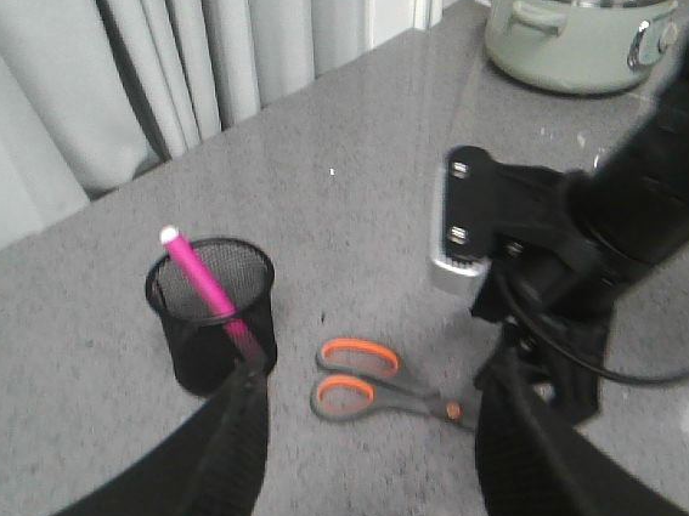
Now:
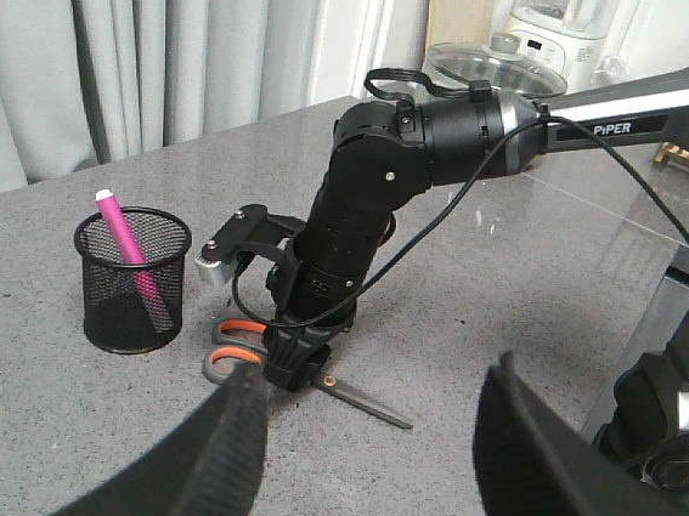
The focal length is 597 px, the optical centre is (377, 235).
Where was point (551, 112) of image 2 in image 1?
moved
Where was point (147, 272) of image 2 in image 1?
[236, 319]
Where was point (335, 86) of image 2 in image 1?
[396, 17]
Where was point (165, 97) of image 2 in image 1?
[214, 75]
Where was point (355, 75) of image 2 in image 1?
[416, 0]
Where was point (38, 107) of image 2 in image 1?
[83, 117]
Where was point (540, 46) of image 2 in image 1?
out of view
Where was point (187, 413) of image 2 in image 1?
[300, 467]
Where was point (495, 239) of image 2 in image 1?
hidden
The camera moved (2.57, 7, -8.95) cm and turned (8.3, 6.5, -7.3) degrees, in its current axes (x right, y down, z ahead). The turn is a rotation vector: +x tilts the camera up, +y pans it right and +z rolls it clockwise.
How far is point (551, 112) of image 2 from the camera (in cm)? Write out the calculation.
In image 1: it moved, so can't triangulate
Estimated depth ~ 36.6 cm
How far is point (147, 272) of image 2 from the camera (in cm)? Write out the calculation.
In image 1: (236, 319)
Lens distortion: small
With the camera's turn undone = (236, 319) rotated by (-8.3, -6.5, 7.3) degrees = (141, 390)
Parallax in y = 390 - 272 = 118 px
Pixels from centre = 390 - 235 = 155 px
Depth = (focal length * move down - pixels from centre * move ahead) / parallax = (597 * 7 - 155 * (-8.95)) / 118 = (4179 - (-1387.25)) / 118 = 5566.25 / 118 = 47.2 cm
